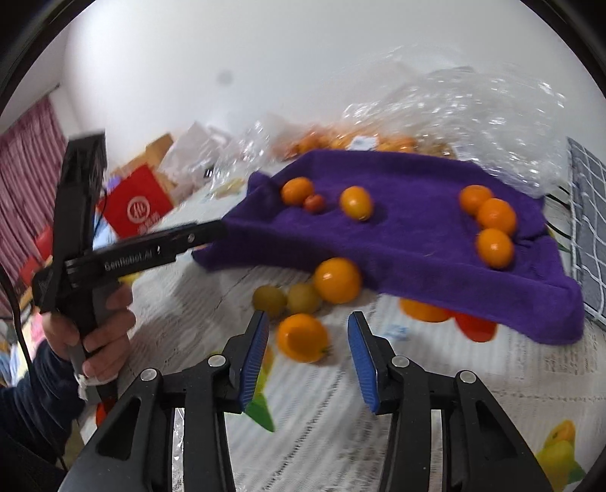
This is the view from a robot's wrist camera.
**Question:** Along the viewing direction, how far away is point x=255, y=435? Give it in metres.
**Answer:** It's roughly 0.111 m from the lens.

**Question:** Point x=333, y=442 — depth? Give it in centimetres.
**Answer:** 10.2 cm.

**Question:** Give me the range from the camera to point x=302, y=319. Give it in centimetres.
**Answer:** Estimated at 14.2 cm.

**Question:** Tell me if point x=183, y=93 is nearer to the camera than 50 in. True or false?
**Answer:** true

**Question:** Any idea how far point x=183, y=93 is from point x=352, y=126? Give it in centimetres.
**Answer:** Around 64.7 cm.

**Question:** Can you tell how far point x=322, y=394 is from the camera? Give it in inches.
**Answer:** 5.0 in.

